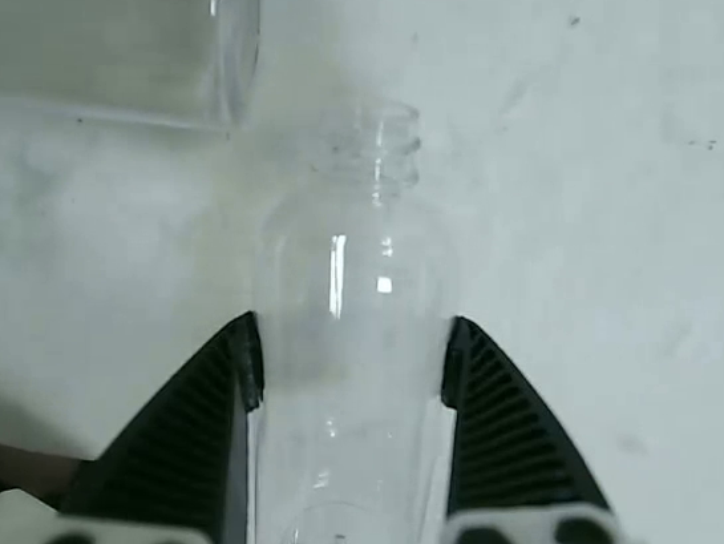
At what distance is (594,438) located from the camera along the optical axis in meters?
0.192

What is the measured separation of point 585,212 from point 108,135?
129 mm

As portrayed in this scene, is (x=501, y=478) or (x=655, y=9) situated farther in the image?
(x=655, y=9)

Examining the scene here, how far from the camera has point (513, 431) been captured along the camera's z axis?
0.100 m

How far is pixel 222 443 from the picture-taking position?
3.87 inches

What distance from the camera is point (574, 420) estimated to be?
19.0cm

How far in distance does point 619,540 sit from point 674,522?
0.160m

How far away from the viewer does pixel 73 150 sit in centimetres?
16.4

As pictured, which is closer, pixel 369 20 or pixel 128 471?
pixel 128 471

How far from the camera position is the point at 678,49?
0.143 meters

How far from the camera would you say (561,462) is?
0.300 feet

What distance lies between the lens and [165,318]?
7.22 inches

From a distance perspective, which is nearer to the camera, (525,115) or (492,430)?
(492,430)

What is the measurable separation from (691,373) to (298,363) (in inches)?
4.68

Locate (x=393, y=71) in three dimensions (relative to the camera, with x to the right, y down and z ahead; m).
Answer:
(0.008, -0.050, 0.149)

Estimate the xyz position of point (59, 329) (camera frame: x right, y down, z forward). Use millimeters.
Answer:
(-94, 18, 188)

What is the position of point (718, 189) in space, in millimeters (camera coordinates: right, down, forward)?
(93, -22, 156)

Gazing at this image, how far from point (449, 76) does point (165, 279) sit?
99 millimetres

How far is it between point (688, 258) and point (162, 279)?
0.150m

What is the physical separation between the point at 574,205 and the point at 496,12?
0.175ft

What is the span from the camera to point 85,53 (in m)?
0.150
